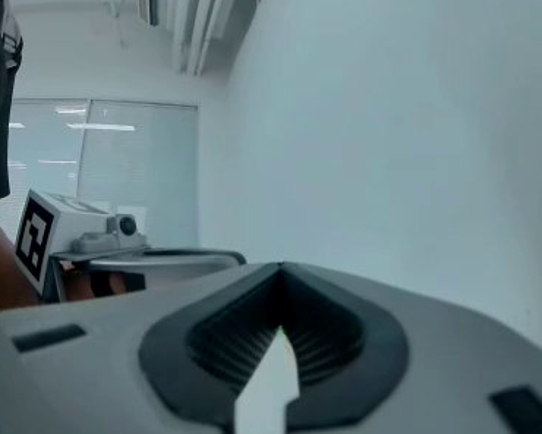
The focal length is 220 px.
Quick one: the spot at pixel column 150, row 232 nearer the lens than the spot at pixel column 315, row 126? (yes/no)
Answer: No
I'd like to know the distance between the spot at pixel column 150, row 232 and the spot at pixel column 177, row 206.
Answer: Straight line: 36 centimetres.
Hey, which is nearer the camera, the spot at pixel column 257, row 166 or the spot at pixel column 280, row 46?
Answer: The spot at pixel column 280, row 46 sits closer.
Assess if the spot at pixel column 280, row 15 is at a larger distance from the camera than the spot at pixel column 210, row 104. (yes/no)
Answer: No
